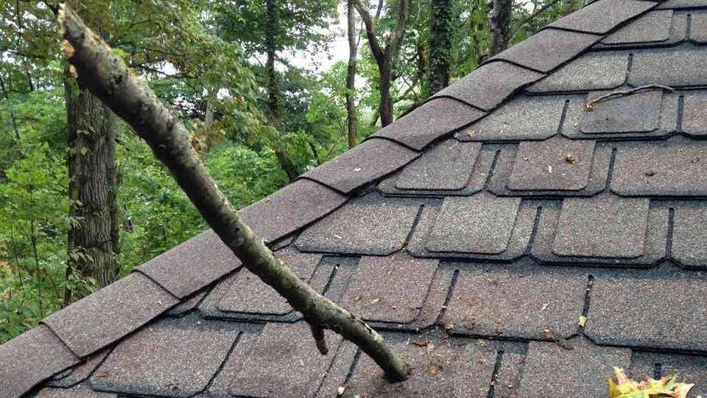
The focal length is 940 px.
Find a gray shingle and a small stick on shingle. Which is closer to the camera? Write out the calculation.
Gray shingle: pixel (516, 302), depth ≈ 185.4 cm
Small stick on shingle: pixel (205, 187), depth ≈ 136.5 cm
Comparison: 136.5 < 185.4
Closer: small stick on shingle
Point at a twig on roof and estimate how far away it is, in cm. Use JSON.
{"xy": [627, 93], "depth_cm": 227.7}
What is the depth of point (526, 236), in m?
1.973
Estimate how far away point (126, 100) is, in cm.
124.7
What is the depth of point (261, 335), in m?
1.936
